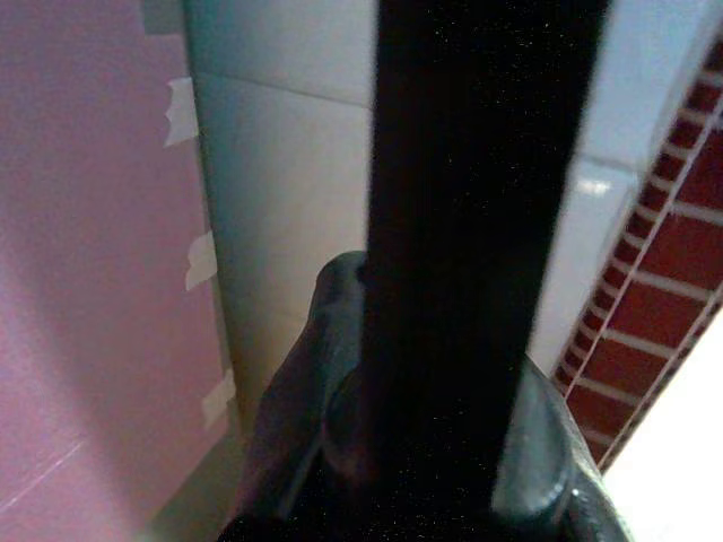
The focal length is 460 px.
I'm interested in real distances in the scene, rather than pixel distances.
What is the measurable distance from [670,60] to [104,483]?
405 mm

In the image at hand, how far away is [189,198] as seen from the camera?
30.1 cm

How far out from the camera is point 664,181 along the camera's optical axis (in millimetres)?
267

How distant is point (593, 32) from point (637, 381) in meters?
0.370

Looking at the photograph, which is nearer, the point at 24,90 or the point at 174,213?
the point at 24,90

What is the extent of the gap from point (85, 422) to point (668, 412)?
416mm

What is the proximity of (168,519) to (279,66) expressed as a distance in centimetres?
36.6

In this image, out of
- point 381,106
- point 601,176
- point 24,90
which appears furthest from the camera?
point 601,176

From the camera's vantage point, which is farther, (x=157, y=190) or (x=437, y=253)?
(x=157, y=190)

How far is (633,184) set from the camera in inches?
10.79

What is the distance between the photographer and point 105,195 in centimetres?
23.8

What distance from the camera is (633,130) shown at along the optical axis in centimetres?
26.0

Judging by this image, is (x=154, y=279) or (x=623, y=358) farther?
(x=623, y=358)

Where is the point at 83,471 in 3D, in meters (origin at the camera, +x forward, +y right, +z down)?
(0.268, -0.165, 0.119)

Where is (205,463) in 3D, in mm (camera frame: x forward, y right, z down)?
(399, -139, 170)

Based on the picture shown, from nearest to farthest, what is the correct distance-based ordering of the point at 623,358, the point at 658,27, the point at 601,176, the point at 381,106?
the point at 381,106 → the point at 658,27 → the point at 601,176 → the point at 623,358

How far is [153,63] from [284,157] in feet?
0.510

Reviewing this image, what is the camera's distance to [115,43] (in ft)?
0.727

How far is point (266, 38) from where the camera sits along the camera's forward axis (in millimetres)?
345

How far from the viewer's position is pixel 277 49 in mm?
345

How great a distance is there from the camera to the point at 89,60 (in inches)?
8.32

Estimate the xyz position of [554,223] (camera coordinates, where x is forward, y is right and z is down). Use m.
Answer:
(0.049, 0.020, -0.005)

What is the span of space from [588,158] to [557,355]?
15.7 centimetres
